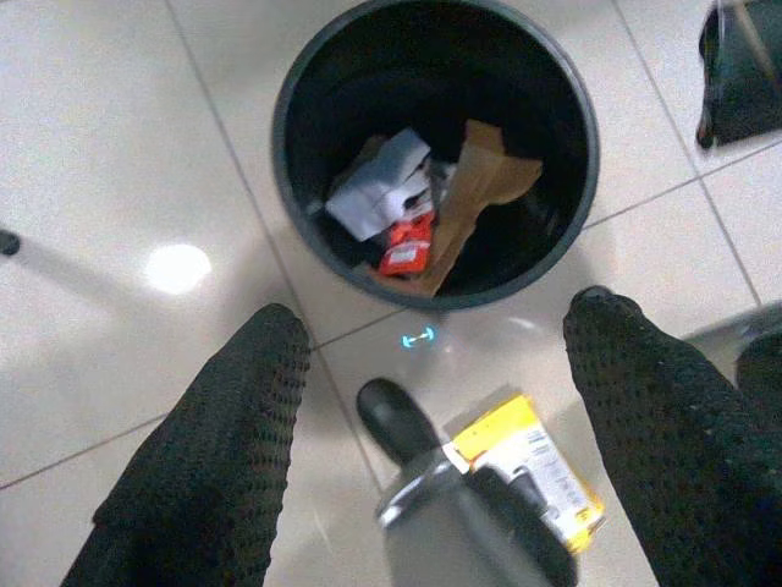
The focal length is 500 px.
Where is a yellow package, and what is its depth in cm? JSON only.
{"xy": [508, 440], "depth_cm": 59.2}
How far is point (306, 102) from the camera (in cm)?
40.2
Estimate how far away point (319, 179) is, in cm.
52.7
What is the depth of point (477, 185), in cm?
53.4
